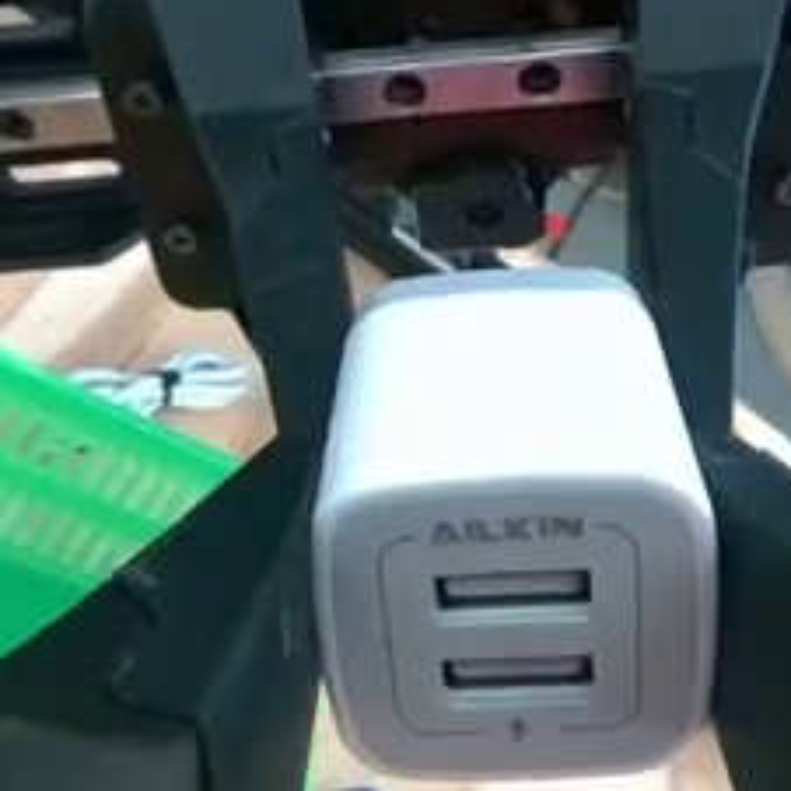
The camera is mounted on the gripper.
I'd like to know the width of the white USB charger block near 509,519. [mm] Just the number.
29
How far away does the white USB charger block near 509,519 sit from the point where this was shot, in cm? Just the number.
8.4
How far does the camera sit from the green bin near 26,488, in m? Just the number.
0.316
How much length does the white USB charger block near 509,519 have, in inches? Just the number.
1.8
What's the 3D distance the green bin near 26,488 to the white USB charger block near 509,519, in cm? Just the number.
26.2
